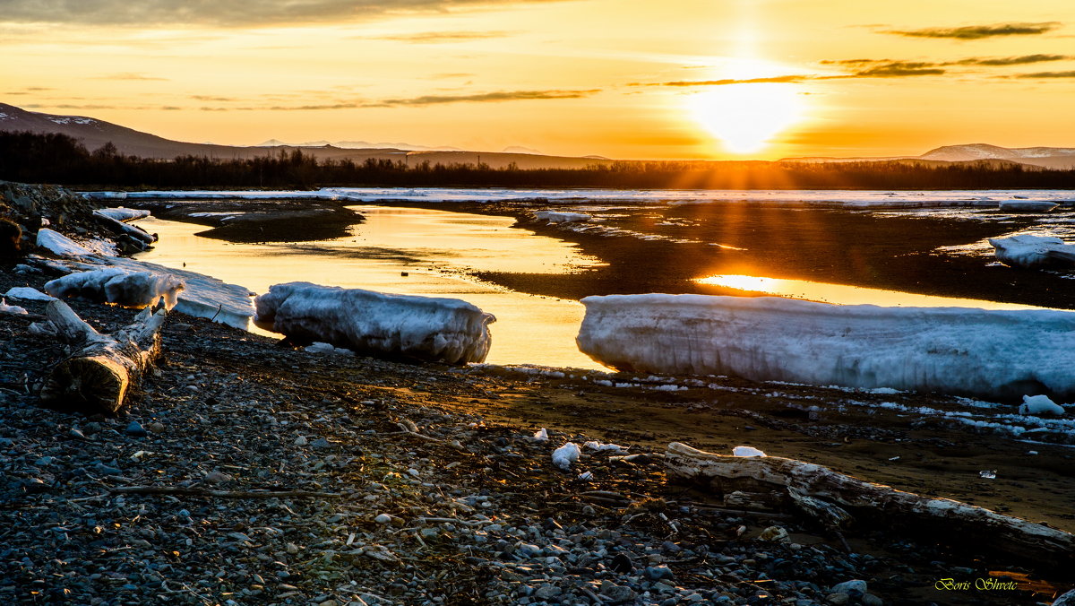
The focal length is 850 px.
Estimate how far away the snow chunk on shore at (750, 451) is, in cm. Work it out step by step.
Edges: (732, 453), (767, 455)
Actual span ~ 34.0 cm
Span in pixels = sqrt((767 - 732)**2 + (455 - 453)**2) = 35 px
Distance from the camera = focal length * actual span / span in pixels = 850 * 34.0 / 35 = 825.7 cm
